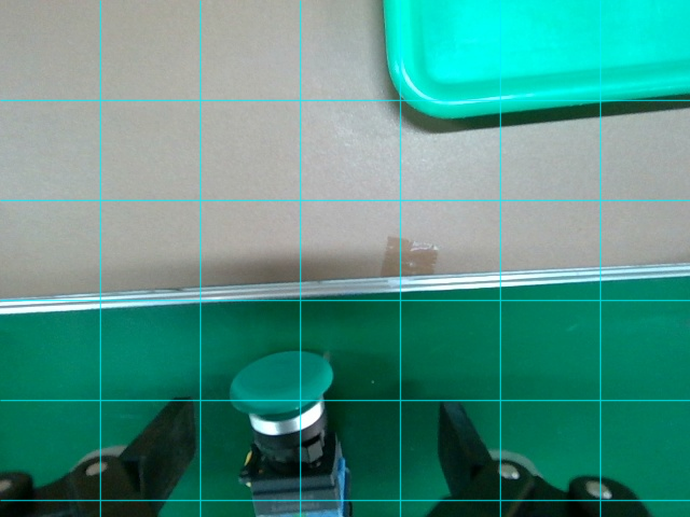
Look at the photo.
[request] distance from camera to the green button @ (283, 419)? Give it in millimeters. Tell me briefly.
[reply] The camera is 152 mm from the green button @ (283, 419).
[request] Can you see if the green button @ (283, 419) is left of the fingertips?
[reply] yep
